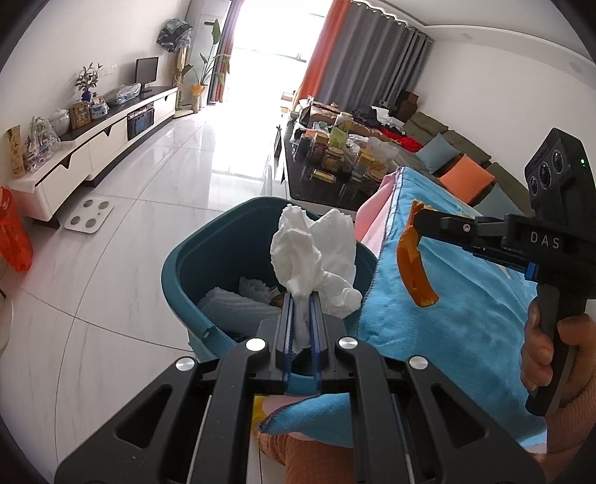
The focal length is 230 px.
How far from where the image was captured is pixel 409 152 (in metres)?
2.063

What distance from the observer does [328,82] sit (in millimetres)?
2795

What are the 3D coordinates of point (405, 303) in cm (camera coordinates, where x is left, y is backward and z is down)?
(-7.8, -15.4, 4.6)

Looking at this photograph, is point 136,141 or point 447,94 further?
point 447,94

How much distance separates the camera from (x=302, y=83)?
9.119 feet

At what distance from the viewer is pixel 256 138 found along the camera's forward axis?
2.216 metres

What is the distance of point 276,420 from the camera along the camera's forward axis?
0.109 metres

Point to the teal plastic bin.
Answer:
[194, 260]

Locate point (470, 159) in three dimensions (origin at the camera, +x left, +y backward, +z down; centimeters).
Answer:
(-149.2, -151.5, -71.7)

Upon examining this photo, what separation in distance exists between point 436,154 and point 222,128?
88.36 inches

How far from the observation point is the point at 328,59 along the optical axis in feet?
8.331

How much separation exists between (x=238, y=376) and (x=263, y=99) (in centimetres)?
391.1

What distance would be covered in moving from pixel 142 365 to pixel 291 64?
383.4 centimetres

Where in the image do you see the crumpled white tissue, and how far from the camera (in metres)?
(315,256), 0.132 metres

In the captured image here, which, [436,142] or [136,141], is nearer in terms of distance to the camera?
[136,141]

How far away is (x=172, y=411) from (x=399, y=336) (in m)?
0.133

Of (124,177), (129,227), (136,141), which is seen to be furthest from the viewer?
(136,141)

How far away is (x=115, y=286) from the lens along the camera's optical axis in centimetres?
70.7

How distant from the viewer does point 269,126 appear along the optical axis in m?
2.590
